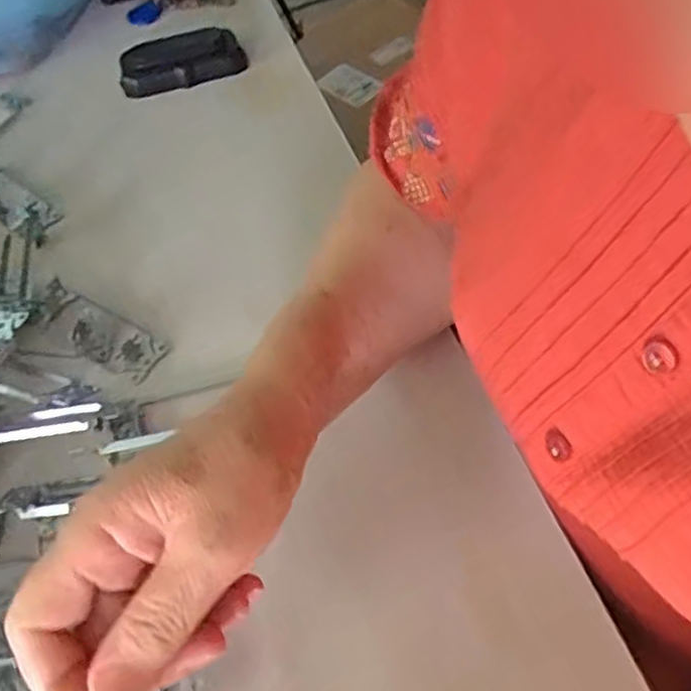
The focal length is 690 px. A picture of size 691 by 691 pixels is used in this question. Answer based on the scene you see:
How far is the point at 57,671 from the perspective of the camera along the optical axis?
0.826ft

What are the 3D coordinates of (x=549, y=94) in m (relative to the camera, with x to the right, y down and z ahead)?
(0.077, -0.094, 0.259)

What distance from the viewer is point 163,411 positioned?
43.3cm

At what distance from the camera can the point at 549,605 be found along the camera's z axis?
0.354 m

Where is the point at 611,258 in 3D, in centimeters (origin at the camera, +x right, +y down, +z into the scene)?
(9.9, -3.2, 25.4)

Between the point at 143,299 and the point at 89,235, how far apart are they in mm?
76

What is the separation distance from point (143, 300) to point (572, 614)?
13.37 inches

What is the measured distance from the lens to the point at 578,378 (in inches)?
10.82

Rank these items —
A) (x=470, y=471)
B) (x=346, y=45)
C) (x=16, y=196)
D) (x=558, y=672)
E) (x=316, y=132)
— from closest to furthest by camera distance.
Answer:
1. (x=558, y=672)
2. (x=470, y=471)
3. (x=16, y=196)
4. (x=316, y=132)
5. (x=346, y=45)

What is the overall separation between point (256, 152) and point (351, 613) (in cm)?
42.5

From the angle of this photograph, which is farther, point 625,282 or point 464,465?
point 464,465

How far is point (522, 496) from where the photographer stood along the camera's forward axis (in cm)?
39.3

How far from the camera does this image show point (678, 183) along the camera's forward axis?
23.0 centimetres

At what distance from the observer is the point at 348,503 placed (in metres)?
0.384

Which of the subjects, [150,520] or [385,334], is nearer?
[150,520]

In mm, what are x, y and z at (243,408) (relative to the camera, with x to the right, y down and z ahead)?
(-43, 27, 294)

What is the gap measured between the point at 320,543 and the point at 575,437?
0.156 m

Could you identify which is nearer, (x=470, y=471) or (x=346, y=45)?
(x=470, y=471)

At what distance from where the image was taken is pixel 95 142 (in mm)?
582

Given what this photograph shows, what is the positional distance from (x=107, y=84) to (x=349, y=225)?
337mm

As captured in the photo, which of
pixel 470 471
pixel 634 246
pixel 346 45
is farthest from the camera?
pixel 346 45

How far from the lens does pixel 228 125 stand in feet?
1.977

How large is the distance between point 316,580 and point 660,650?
0.186m
